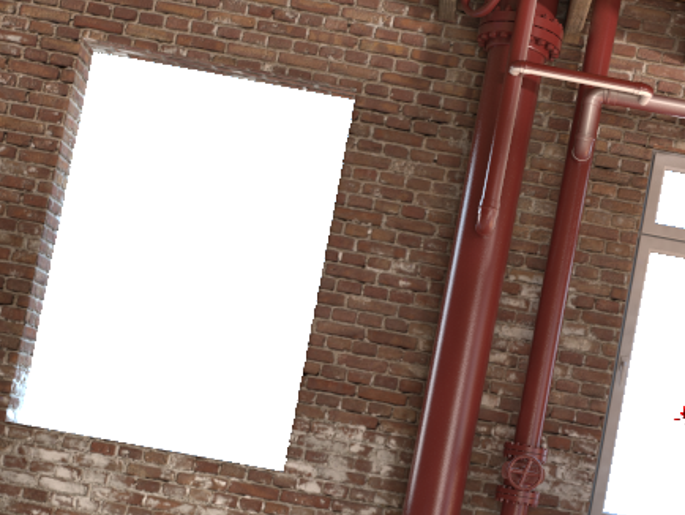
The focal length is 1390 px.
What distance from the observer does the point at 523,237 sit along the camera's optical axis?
647cm

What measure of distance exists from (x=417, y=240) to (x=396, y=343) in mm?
486

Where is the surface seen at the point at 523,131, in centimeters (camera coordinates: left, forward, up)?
(-81, 627, 56)

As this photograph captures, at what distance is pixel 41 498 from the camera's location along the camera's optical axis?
643cm

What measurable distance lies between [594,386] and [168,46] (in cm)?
253

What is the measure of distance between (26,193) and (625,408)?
2.96 metres

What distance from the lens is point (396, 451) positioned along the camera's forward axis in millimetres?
6359

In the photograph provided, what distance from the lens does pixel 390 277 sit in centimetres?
648

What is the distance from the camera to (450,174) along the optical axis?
6.54 m

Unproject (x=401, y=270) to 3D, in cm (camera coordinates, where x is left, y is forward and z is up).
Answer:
(-28, 648, -6)

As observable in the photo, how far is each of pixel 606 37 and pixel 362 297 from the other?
1.61 m

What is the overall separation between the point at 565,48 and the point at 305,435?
217 centimetres

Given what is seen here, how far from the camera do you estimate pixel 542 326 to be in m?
6.16

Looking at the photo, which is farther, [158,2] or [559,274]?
[158,2]

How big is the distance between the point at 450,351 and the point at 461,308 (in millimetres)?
194

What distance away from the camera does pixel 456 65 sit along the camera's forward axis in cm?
661

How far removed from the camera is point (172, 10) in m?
6.74

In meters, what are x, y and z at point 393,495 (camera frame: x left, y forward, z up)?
(-0.24, 6.33, -1.09)

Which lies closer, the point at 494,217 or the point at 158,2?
the point at 494,217

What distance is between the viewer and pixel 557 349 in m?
6.39

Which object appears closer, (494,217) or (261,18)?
(494,217)
